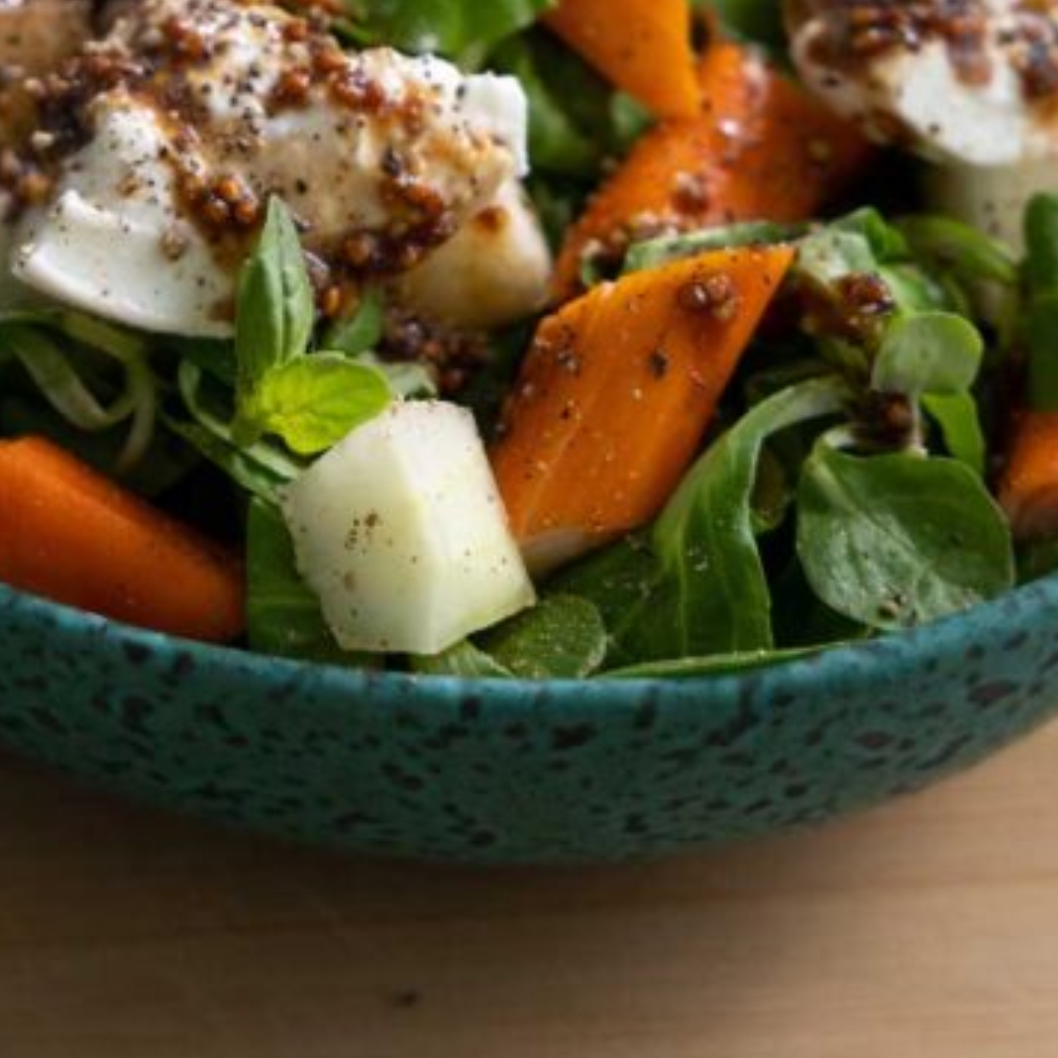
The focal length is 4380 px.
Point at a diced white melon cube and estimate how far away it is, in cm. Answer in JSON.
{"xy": [405, 533], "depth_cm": 46.2}
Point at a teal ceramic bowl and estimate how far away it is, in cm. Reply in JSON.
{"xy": [491, 726], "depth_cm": 45.5}
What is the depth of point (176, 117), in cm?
48.3
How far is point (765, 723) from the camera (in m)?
0.458
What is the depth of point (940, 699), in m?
0.465
